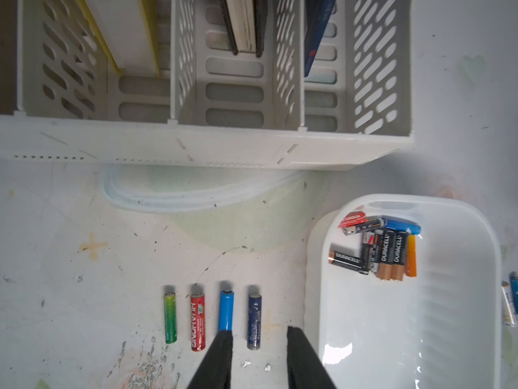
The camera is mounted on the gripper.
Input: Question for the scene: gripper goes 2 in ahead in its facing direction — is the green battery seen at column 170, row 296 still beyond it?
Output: yes
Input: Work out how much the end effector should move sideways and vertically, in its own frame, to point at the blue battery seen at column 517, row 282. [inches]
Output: right by 12.2 in; down by 4.2 in
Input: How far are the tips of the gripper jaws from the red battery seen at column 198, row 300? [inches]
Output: approximately 5.1 in
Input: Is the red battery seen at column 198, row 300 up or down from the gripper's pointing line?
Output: down
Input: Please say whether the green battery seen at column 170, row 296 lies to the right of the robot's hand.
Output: no
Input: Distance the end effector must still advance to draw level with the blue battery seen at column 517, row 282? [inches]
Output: approximately 5.2 in
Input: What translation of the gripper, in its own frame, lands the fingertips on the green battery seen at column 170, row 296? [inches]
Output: left by 3.4 in; down by 3.0 in; forward by 3.4 in
